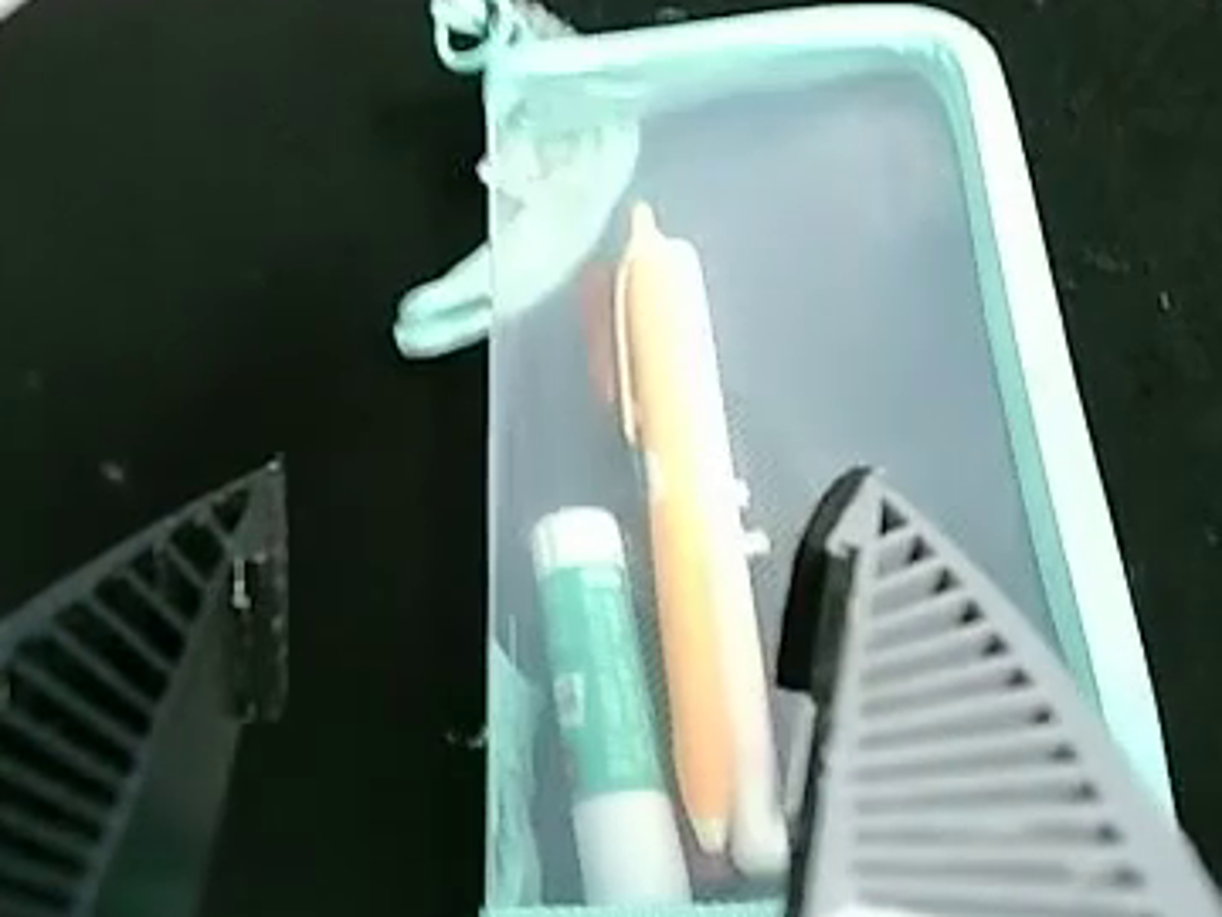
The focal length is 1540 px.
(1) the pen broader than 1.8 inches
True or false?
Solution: False
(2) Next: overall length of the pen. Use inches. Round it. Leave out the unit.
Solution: 6
